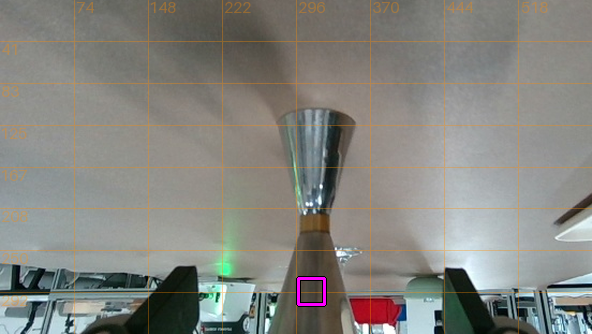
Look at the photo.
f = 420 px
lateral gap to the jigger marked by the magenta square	left: 0.004 meters
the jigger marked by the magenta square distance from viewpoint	0.171 meters
